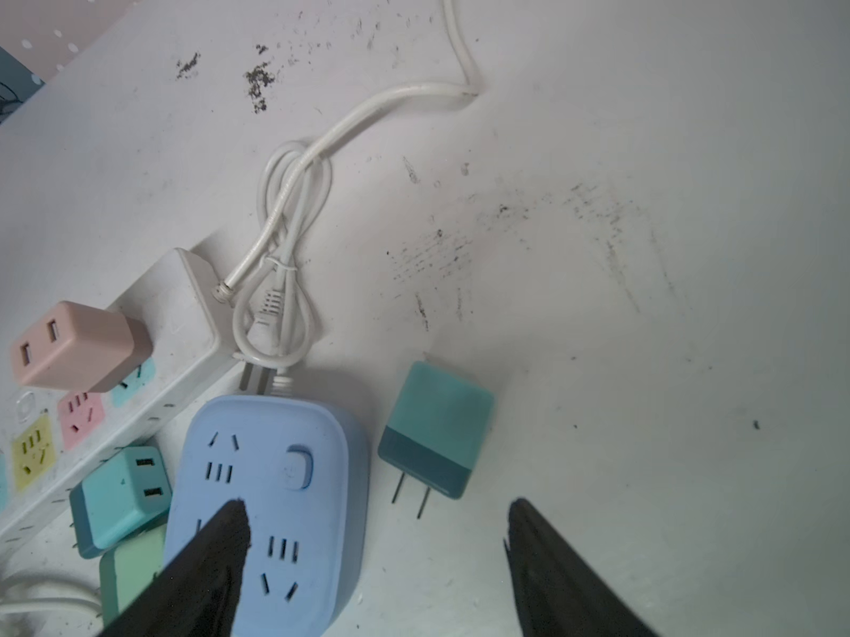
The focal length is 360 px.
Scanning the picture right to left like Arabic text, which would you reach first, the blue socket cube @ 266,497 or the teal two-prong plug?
The teal two-prong plug.

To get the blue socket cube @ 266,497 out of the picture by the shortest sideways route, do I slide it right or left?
Left.

